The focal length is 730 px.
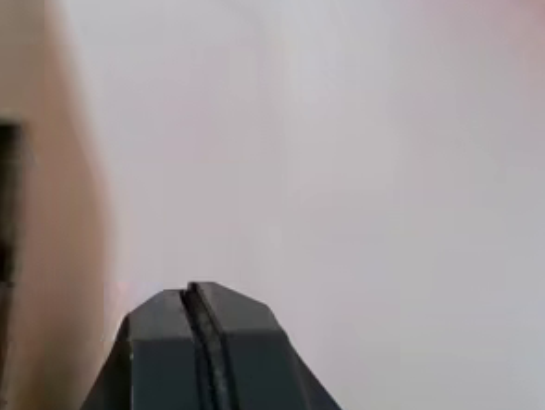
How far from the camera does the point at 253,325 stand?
7.4cm

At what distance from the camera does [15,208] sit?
0.077 m

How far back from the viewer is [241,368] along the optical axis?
68 millimetres

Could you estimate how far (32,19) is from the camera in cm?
9.0

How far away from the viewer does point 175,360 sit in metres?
0.069

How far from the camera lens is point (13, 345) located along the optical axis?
68mm

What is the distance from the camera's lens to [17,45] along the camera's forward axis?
0.088m

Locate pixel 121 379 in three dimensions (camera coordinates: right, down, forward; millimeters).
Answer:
(-15, 17, 70)

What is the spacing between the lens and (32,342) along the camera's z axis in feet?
0.249

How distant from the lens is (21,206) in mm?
79
